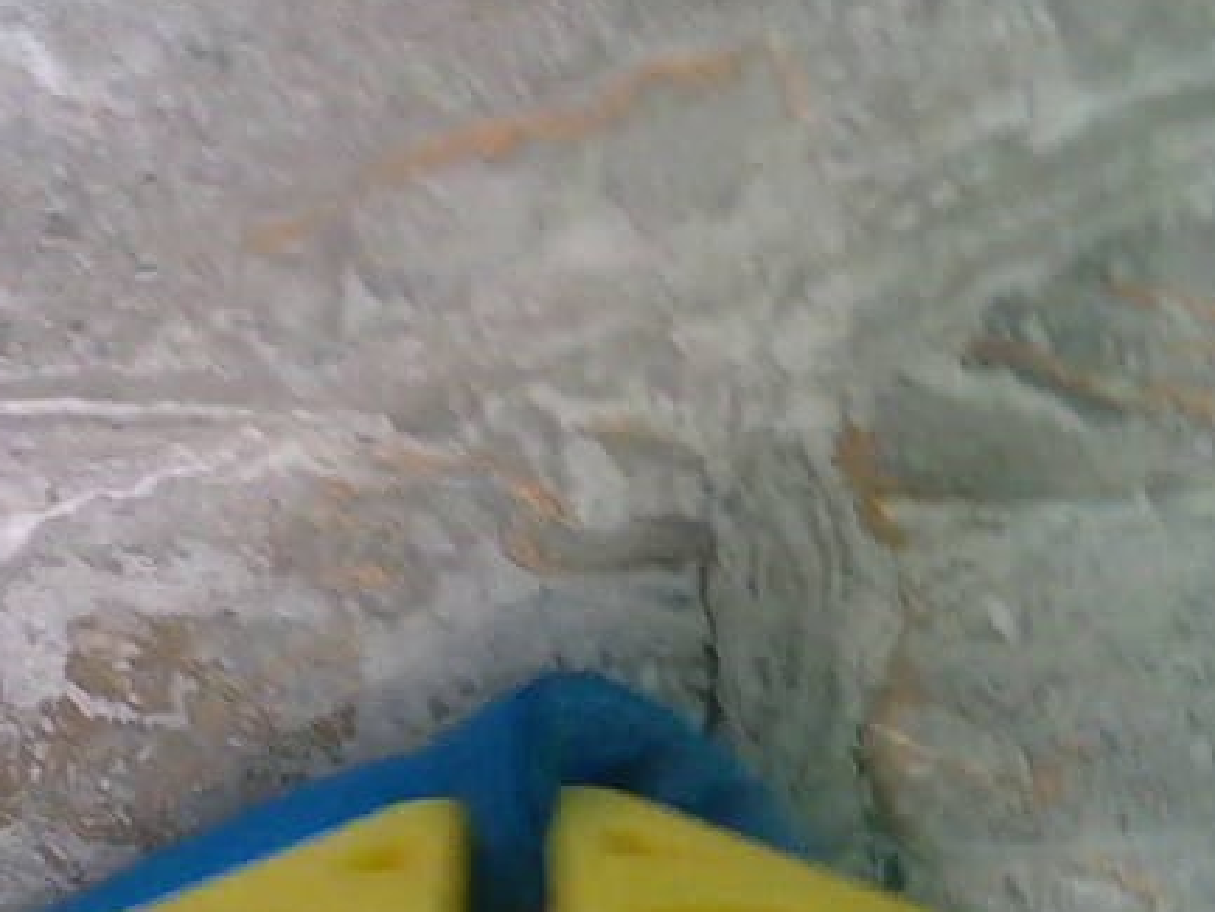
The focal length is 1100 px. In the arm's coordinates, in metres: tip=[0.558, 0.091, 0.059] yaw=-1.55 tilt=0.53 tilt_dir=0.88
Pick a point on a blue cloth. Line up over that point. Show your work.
Blue cloth: at (568, 742)
Where the gripper would land: (606, 739)
Gap right in the image ≈ -0.003 m
Gap up in the image ≈ 0.001 m
Image right, in the arm's axes = (cos(yaw), sin(yaw)) = (cos(-1.55), sin(-1.55)) = (0.021, -1.000)
Image up, in the arm's axes = (-sin(yaw), cos(yaw)) = (1.000, 0.021)
Move = gap right × image right + gap up × image up = -0.003 × (0.021, -1.000) + 0.001 × (1.000, 0.021) = (0.001, 0.003) m
Goal = tip + move = (0.558, 0.091) + (0.001, 0.003) = (0.559, 0.094) m
Distance to move = √(0.001² + 0.003²) = 0.003 m
Lined up before the move (within 0.02 m)? 0.003 < 0.02, so yes
